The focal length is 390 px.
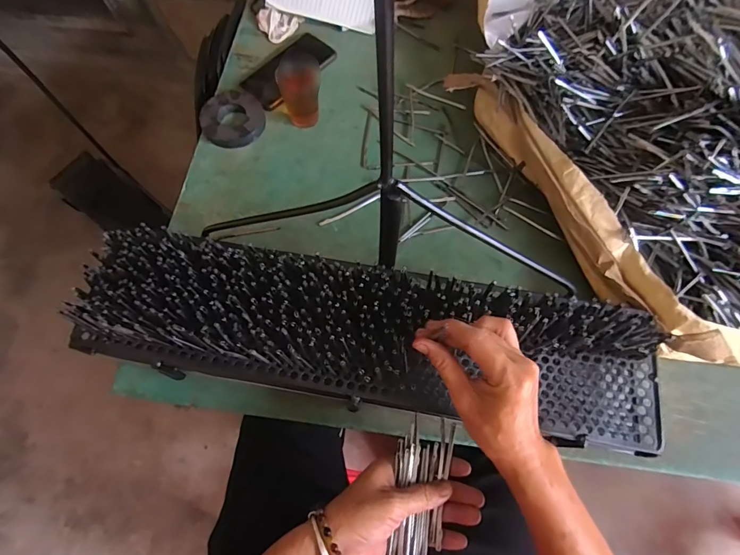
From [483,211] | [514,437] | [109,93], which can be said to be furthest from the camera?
[109,93]

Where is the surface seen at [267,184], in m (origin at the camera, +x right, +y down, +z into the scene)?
(-0.154, -0.139, 0.587)

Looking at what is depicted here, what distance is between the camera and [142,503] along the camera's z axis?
3.235 feet

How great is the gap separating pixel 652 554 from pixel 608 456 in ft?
2.63

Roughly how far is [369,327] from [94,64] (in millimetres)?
1539

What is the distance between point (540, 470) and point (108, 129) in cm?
169.0

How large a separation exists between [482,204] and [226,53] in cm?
51.1

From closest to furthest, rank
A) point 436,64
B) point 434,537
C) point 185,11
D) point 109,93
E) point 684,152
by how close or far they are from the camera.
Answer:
point 434,537
point 684,152
point 436,64
point 185,11
point 109,93

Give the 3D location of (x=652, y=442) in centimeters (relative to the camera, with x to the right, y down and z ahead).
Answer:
(27.3, 15.9, 38.0)

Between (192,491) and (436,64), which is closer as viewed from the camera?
(436,64)

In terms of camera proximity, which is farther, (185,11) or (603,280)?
(185,11)

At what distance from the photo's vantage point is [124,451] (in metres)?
1.03

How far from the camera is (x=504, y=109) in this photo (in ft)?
1.83

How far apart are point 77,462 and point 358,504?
1068 millimetres

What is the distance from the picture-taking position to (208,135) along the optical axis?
0.60 meters

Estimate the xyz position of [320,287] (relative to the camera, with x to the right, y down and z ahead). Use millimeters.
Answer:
(-49, 10, 388)

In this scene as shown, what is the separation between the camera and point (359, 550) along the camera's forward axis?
1.027 feet

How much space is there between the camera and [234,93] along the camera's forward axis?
0.63 m

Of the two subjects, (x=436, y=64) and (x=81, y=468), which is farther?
(x=81, y=468)

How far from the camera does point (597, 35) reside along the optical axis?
0.53m

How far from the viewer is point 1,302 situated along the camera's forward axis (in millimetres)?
1134

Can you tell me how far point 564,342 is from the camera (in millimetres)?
406

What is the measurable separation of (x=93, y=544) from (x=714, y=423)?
1.29 meters
